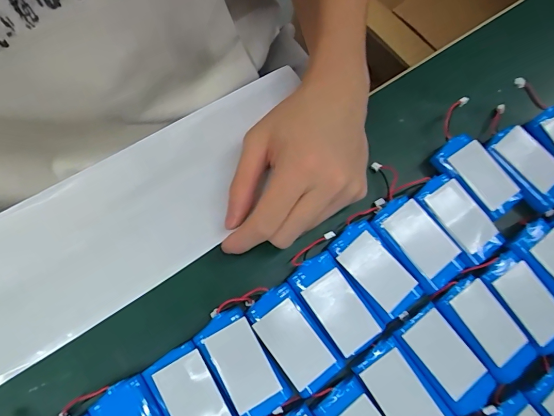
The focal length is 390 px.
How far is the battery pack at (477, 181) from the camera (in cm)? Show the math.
Opposite edges: (445, 143), (511, 209)
Physical span: about 7.1 cm
Span in pixels = sqrt((511 - 445)^2 + (209 - 143)^2) = 93 px
Distance = focal length * physical span / span in pixels = 390 * 7.1 / 93 = 29.8 cm
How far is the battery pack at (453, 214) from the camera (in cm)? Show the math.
Opposite edges: (428, 181), (493, 253)
Physical span: about 7.1 cm
Span in pixels = sqrt((493 - 428)^2 + (253 - 181)^2) = 97 px
Distance = focal length * physical span / span in pixels = 390 * 7.1 / 97 = 28.5 cm
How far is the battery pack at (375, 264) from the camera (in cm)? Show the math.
Opposite edges: (345, 228), (409, 309)
Physical span: about 7.3 cm
Span in pixels = sqrt((409 - 345)^2 + (309 - 228)^2) = 103 px
Distance = focal length * physical span / span in pixels = 390 * 7.3 / 103 = 27.6 cm
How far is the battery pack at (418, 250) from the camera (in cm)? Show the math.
Opposite edges: (386, 204), (452, 280)
Physical span: about 7.2 cm
Span in pixels = sqrt((452 - 386)^2 + (280 - 204)^2) = 101 px
Distance = focal length * physical span / span in pixels = 390 * 7.2 / 101 = 27.8 cm
